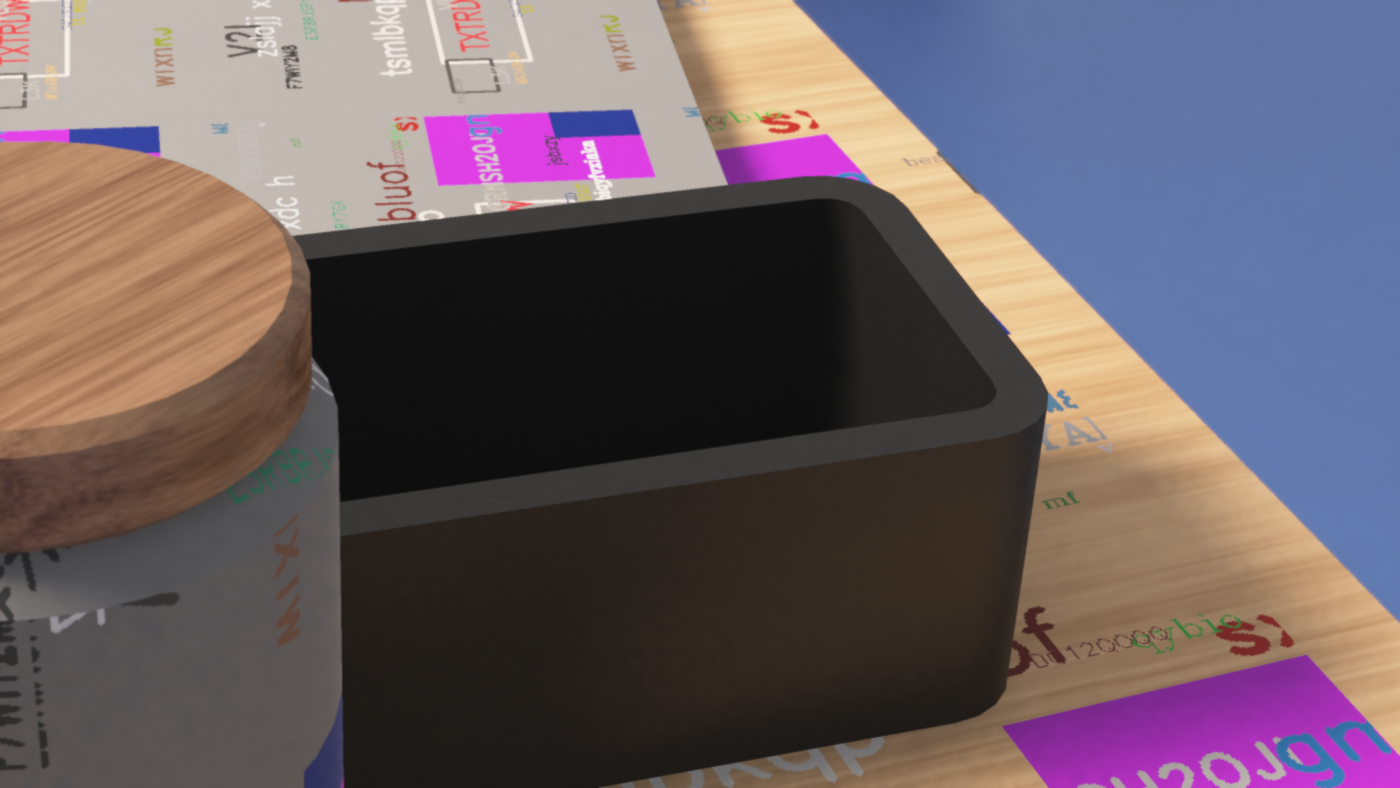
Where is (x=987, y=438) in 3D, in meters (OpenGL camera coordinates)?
(0.043, -0.007, -0.427)

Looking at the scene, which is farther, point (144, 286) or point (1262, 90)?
point (1262, 90)

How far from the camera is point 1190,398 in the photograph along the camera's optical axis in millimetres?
2090

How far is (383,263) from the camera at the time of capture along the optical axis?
465mm

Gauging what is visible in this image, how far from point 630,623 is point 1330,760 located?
117 mm

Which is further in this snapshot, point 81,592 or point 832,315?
point 832,315

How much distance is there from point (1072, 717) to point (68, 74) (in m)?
0.267

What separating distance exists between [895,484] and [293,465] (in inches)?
5.31

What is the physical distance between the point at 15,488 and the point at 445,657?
13.6cm

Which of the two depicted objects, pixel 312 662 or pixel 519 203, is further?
pixel 519 203

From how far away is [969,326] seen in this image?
45.4 centimetres

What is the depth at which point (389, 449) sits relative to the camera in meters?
0.485

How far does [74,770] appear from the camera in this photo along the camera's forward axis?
11.97 inches

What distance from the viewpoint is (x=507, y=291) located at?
0.475m

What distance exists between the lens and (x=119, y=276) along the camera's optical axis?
310mm

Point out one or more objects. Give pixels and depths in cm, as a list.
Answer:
- bin (677, 550): 41.9 cm

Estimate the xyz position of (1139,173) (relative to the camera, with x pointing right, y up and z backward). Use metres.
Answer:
(0.363, 0.182, -2.374)

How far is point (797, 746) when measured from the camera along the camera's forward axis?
0.449m
